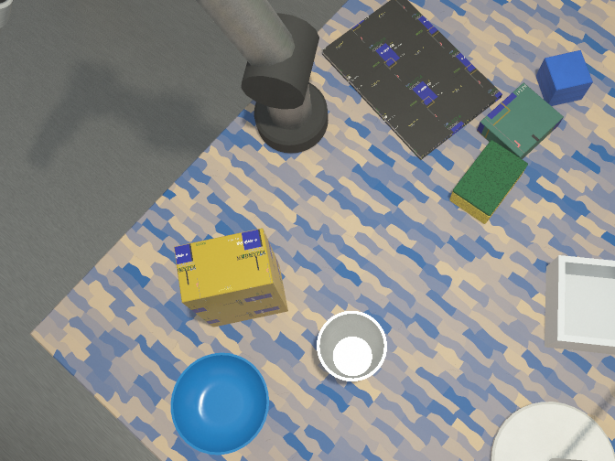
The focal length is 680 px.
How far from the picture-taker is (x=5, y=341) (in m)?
1.564

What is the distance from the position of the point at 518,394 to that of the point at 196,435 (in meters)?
0.399

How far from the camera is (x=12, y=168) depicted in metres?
1.693

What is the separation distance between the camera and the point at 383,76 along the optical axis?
96.9 cm

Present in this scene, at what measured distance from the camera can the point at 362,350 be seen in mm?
864

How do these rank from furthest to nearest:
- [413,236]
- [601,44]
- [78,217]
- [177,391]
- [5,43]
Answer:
1. [5,43]
2. [78,217]
3. [601,44]
4. [413,236]
5. [177,391]

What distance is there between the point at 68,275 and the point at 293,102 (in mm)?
984

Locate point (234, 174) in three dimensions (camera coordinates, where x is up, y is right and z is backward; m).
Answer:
(0.078, -0.101, -0.953)

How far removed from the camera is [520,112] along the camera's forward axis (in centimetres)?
91.8

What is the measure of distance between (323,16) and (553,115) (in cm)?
98.1

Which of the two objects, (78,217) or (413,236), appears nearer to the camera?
(413,236)

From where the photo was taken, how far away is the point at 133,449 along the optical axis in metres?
1.473

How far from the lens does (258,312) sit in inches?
33.79

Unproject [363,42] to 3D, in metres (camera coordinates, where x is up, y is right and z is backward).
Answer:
(0.273, 0.082, -0.987)

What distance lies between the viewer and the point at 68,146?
5.578ft

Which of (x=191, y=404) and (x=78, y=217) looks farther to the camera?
(x=78, y=217)

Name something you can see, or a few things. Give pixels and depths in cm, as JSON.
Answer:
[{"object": "bowl", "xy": [220, 403], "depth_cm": 85.7}, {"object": "book", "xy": [411, 76], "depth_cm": 96.6}, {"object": "box", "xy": [520, 122], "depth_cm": 91.4}]
